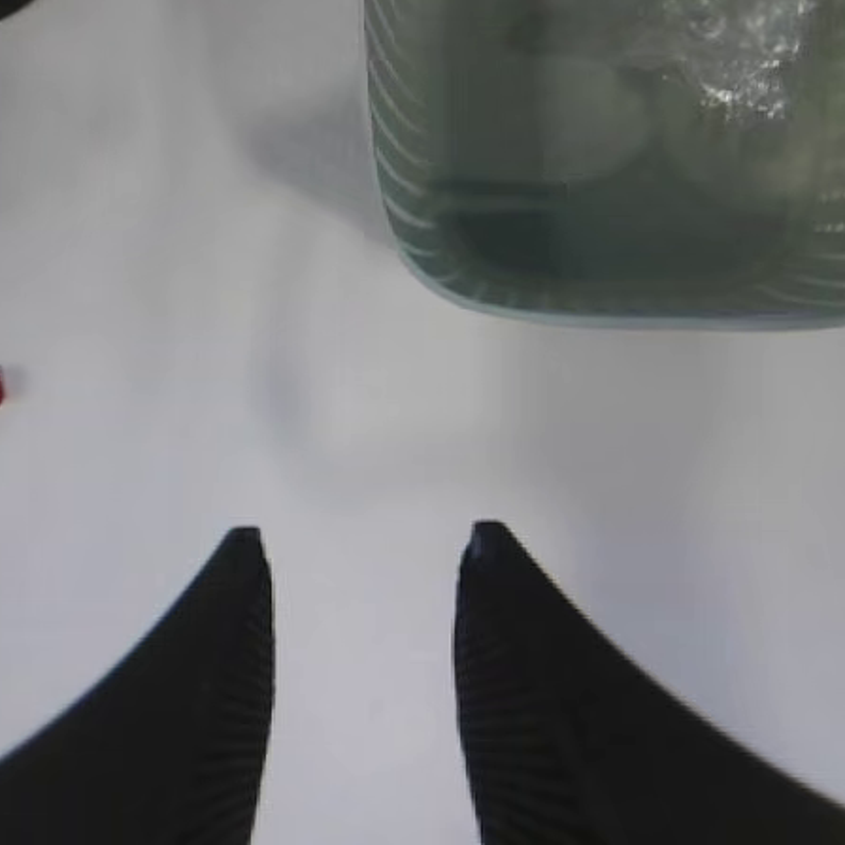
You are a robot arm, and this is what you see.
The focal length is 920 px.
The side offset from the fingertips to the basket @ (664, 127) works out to 0.106m to the right.
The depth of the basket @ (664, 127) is 0.309m.
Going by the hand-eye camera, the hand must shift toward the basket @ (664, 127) up.
